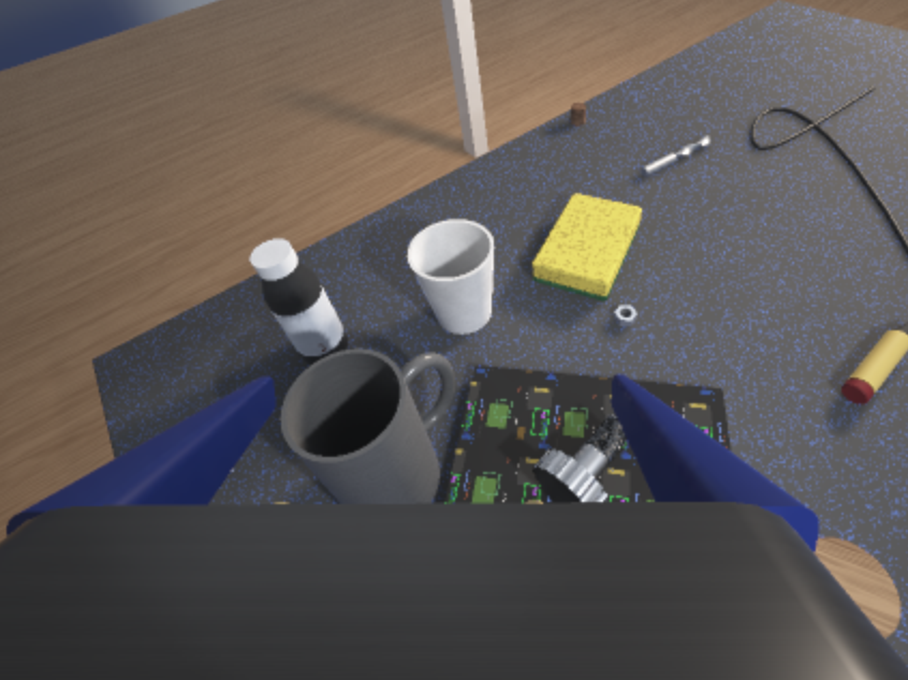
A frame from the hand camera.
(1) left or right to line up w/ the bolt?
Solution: Right
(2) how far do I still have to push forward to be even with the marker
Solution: 219 mm
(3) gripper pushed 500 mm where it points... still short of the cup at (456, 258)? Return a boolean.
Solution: False
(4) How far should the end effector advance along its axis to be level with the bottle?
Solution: 251 mm
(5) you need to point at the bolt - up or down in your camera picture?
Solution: Down
